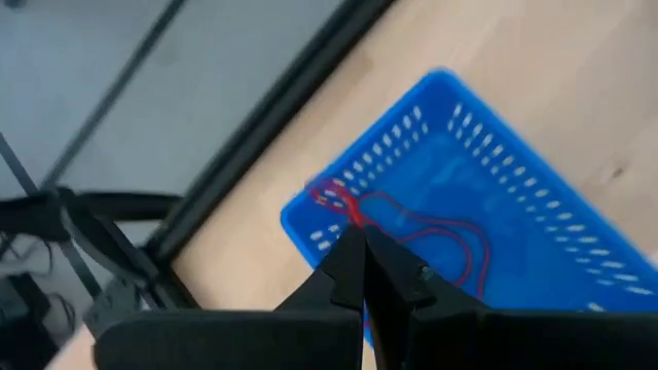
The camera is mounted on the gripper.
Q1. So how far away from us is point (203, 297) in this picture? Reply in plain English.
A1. From where the picture was taken, point (203, 297) is about 25.7 centimetres away.

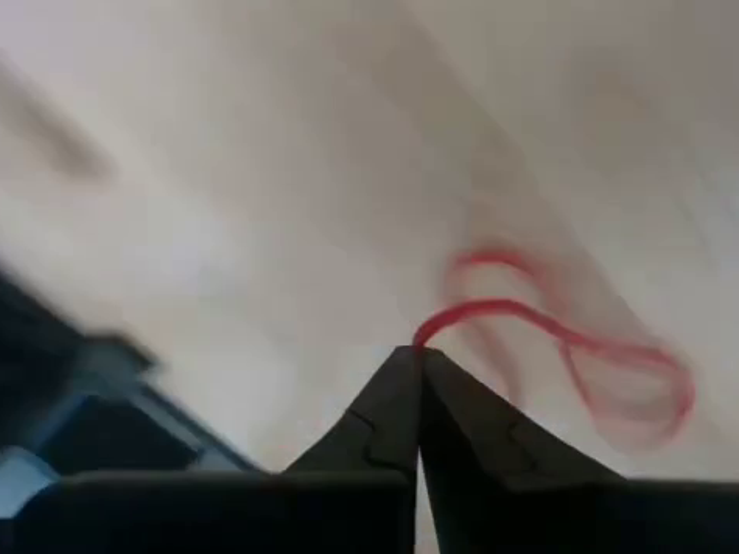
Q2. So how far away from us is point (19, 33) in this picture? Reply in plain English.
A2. From where the picture was taken, point (19, 33) is about 12.6 centimetres away.

